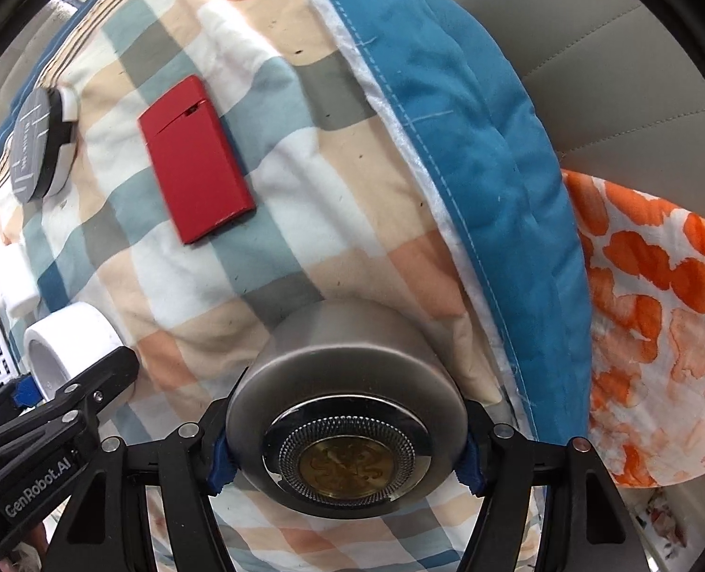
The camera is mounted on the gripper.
<question>Along the viewing direction, how far away is the silver metal cylinder at 342,400? Roughly is fine.</question>
<answer>3 inches</answer>
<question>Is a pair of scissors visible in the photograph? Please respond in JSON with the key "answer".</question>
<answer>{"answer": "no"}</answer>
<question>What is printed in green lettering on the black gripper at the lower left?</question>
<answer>The lettering is white: "GenRobot.AI".</answer>
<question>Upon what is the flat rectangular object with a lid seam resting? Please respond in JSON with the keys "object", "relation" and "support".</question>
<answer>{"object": "red flat rectangular object", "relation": "on", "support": "checked fabric"}</answer>
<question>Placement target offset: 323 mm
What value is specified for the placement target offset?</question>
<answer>The specified placement target offset is 323 mm.</answer>
